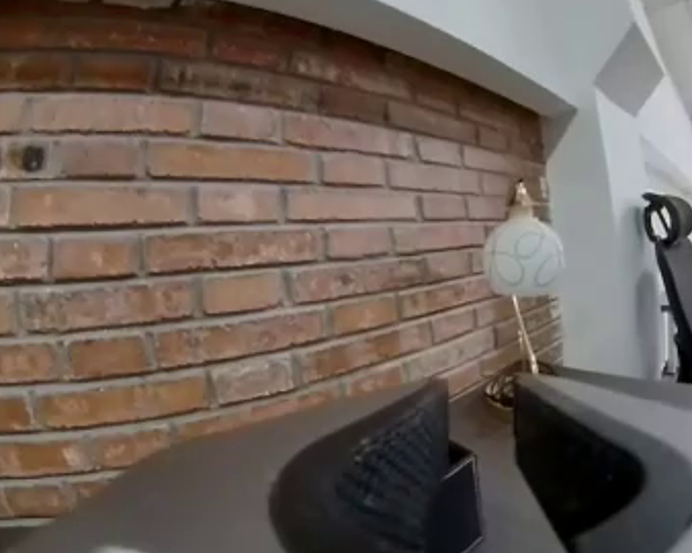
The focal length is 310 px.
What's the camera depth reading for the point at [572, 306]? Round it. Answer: 0.71 m
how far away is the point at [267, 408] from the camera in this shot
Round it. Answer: 0.45 m
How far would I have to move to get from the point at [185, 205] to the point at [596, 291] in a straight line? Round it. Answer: 0.90 m
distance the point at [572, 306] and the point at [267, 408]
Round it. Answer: 0.78 m
